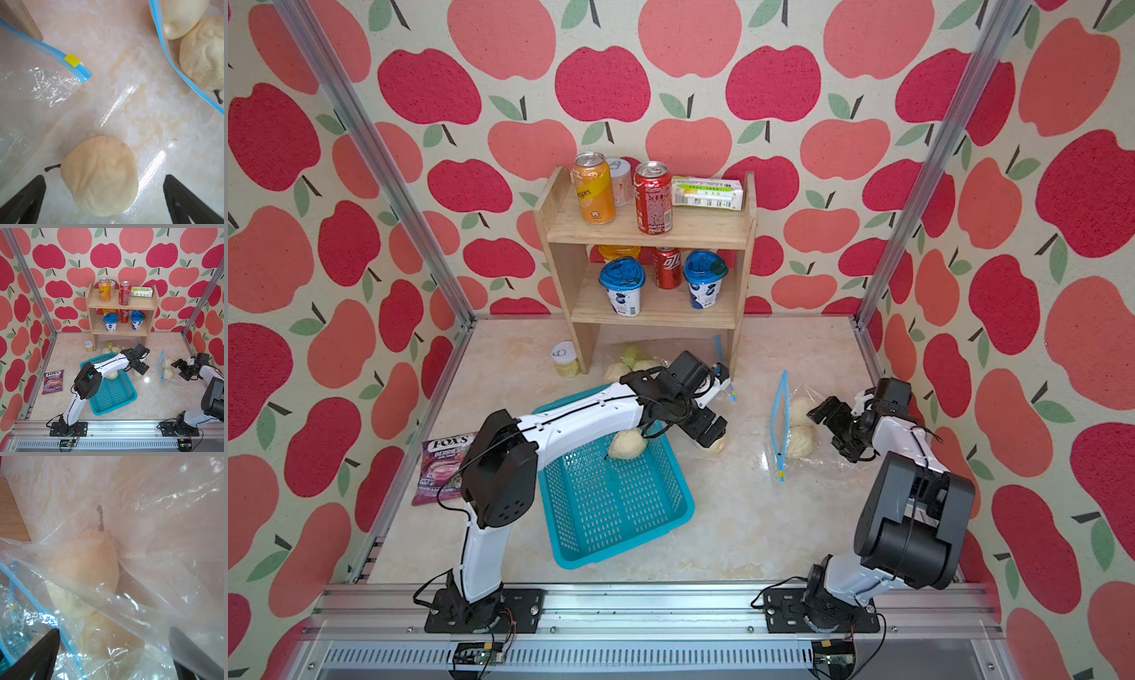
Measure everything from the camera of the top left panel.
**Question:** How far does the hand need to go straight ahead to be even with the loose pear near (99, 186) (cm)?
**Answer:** around 1 centimetre

